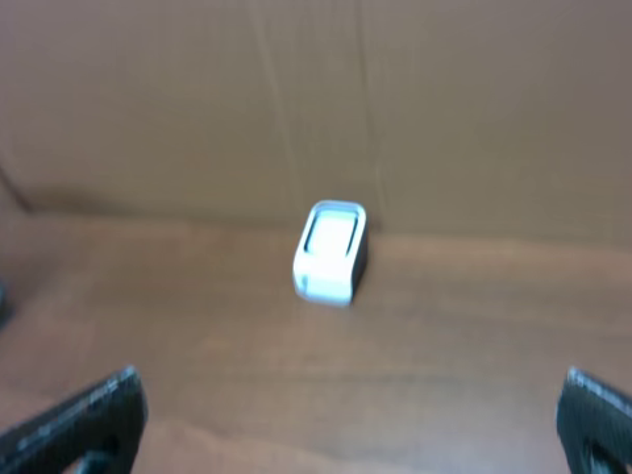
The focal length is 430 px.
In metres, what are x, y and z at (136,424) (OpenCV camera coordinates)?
(-0.038, 0.041, 0.095)

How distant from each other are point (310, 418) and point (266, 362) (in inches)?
4.07

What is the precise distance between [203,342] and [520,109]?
1.762 ft

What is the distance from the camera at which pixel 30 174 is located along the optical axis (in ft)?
3.149

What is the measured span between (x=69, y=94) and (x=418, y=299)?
685 mm

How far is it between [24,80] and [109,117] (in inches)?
6.51

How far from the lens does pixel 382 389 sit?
51.0 cm

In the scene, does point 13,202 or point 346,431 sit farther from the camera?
point 13,202

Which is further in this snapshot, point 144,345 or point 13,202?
point 13,202

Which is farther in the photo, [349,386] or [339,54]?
[339,54]

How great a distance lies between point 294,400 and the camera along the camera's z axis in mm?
524

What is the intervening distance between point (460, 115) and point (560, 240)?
0.257m

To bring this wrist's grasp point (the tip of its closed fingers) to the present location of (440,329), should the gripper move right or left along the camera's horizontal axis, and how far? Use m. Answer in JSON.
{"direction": "right", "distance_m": 0.158}

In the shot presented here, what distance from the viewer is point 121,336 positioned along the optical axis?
0.666 metres

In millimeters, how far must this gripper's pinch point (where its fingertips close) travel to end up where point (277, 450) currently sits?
440

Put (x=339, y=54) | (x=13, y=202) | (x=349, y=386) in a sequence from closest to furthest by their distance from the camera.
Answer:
1. (x=349, y=386)
2. (x=339, y=54)
3. (x=13, y=202)

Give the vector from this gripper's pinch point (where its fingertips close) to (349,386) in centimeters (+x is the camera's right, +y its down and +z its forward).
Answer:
(3.5, 14.9, 42.7)

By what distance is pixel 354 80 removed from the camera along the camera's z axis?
0.583m

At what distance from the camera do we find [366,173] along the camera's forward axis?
0.672m

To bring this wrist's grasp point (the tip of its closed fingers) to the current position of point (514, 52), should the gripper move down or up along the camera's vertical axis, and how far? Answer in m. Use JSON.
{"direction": "up", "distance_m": 0.257}

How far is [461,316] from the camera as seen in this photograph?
0.564 m

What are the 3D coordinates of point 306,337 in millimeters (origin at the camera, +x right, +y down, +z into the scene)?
(-12, 138, 591)

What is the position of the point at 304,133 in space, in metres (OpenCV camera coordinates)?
(-0.016, -0.159, 0.662)

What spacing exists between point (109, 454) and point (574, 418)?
0.093 meters

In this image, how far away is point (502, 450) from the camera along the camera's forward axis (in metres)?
0.428

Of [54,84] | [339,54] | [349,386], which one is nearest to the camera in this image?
[349,386]

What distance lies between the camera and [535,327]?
1.730 ft
